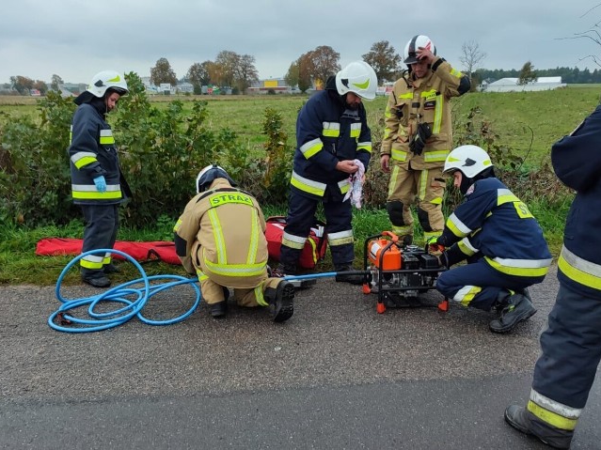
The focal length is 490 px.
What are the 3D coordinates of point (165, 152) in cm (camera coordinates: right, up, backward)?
(-176, 94, -624)

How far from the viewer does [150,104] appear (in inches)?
252

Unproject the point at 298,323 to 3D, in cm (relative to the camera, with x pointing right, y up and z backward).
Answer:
(-2, -82, -403)

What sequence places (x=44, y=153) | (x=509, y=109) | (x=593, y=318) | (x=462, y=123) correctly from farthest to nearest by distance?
1. (x=509, y=109)
2. (x=462, y=123)
3. (x=44, y=153)
4. (x=593, y=318)

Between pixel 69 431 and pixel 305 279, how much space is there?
248cm

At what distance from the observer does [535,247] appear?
396 centimetres

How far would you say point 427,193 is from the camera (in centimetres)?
558

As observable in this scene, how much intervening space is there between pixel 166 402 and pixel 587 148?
8.74 ft

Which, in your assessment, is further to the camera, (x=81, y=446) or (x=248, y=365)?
(x=248, y=365)

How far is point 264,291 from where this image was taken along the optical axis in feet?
13.4

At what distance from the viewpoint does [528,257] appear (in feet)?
12.9

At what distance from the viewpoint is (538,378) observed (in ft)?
8.89

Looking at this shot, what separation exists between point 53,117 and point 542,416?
20.1 ft

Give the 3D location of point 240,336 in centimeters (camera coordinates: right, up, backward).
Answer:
(-47, -88, -379)

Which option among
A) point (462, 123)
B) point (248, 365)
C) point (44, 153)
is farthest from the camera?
point (462, 123)

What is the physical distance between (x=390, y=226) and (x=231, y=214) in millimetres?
3119

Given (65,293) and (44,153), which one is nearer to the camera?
(65,293)

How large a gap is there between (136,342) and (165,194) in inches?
124

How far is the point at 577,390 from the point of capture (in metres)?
2.59

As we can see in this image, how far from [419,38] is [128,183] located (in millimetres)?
3778

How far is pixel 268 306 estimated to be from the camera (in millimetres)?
4202

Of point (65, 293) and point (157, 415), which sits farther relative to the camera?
point (65, 293)

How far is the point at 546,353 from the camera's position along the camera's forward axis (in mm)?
2676
